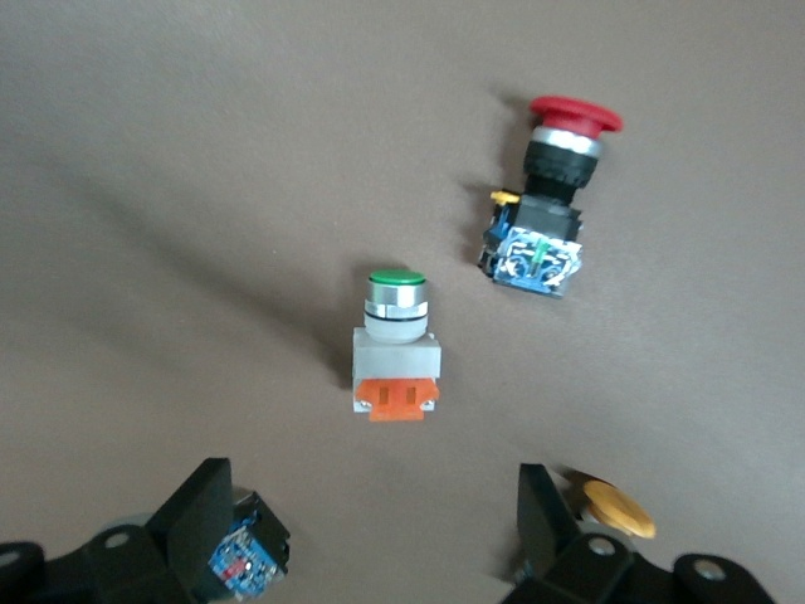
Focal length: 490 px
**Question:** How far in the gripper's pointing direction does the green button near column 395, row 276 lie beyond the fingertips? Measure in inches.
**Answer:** about 1.9 in

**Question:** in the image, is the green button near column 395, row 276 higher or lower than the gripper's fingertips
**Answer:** higher

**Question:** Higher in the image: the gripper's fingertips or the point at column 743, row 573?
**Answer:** the gripper's fingertips

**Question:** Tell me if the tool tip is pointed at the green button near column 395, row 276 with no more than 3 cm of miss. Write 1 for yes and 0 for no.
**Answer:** 0

